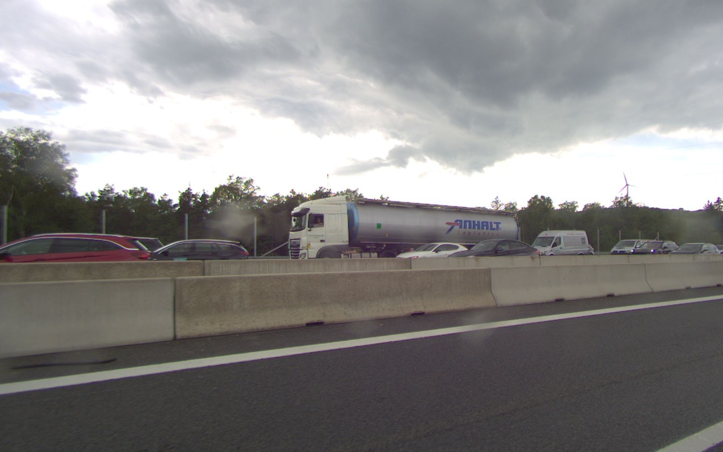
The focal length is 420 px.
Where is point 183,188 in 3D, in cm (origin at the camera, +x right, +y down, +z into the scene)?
(-2999, -599, 7196)

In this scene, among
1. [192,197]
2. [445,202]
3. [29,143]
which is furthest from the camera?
[192,197]

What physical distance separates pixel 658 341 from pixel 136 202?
263 ft

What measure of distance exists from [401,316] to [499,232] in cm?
2271

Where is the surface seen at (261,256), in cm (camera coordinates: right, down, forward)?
(-256, 76, 1084)

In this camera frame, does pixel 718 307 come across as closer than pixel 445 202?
Yes

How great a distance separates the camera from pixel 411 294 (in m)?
7.67

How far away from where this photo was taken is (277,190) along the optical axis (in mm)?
70575

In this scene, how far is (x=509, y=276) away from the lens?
8988mm

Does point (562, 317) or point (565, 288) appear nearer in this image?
point (562, 317)

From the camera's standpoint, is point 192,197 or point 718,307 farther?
point 192,197

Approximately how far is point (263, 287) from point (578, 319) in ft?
18.8

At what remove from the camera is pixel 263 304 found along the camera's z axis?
21.2 feet

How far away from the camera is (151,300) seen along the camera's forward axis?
18.7ft

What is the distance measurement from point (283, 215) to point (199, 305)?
63972 millimetres

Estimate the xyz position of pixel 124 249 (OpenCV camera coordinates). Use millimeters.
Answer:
(-6049, 586, 10968)

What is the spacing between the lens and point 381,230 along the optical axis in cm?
2396

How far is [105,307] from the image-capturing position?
5.47 metres

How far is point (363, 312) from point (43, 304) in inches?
171

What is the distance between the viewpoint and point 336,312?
6875 mm

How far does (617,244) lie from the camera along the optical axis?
3613 centimetres

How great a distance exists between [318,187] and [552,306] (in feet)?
216

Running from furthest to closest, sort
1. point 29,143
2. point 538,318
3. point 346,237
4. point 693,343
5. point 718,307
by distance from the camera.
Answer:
point 29,143 → point 346,237 → point 718,307 → point 538,318 → point 693,343
